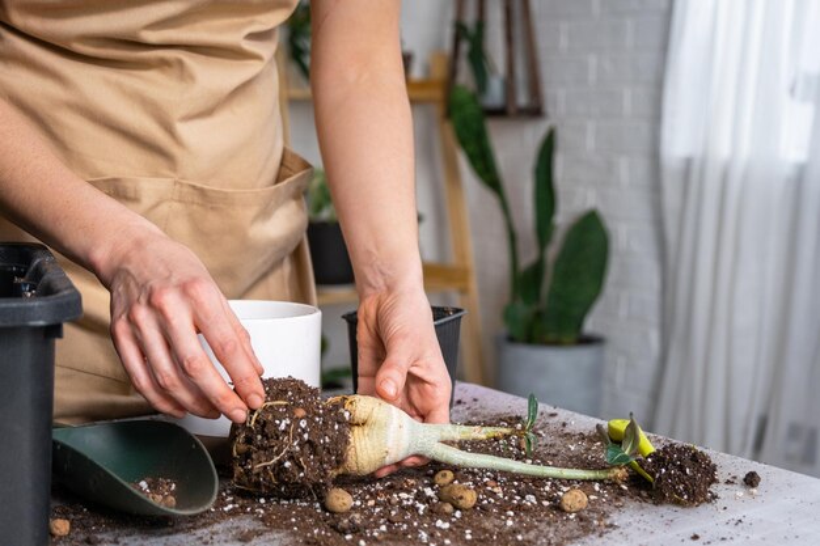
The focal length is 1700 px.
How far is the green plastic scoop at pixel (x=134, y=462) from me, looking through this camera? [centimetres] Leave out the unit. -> 137.9
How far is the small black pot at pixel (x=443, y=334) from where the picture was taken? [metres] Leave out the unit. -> 1.550
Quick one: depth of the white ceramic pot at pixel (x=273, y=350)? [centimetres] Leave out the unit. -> 141.6
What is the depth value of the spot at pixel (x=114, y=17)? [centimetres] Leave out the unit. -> 154.9
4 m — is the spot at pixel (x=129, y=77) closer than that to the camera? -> yes
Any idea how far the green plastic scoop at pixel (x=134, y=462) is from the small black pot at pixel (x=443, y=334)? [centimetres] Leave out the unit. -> 32.2
